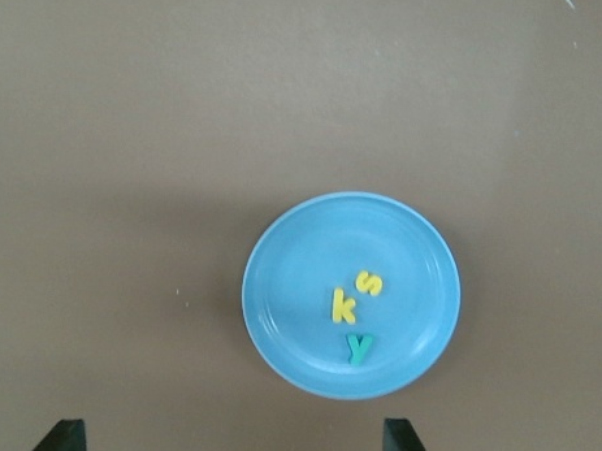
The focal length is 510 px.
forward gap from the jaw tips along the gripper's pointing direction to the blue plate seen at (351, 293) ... 0.310 m
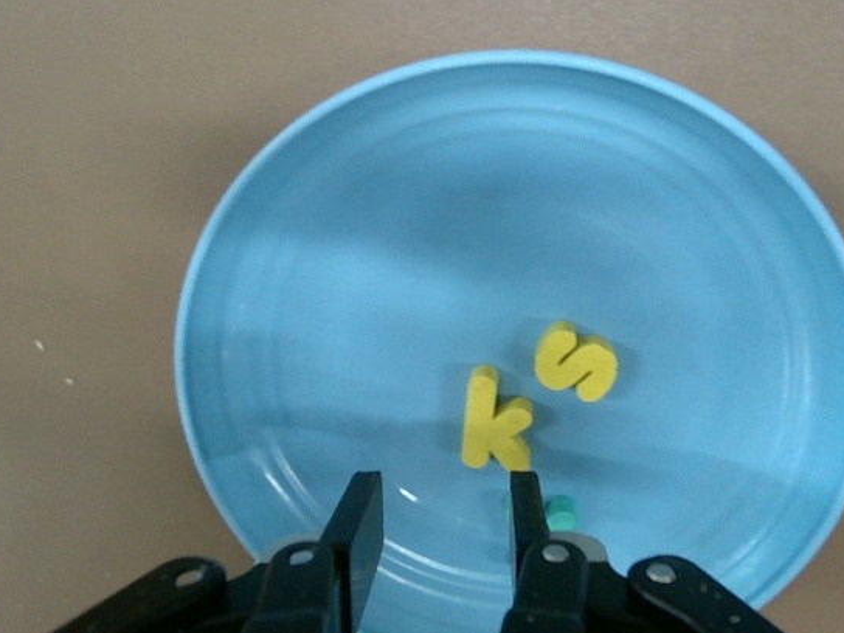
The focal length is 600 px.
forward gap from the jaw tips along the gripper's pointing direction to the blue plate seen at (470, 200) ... 0.016 m
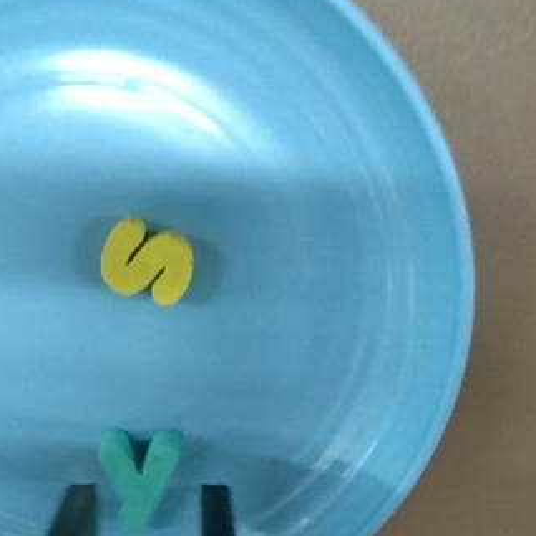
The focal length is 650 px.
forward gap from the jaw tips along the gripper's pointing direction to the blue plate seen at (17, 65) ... 0.008 m
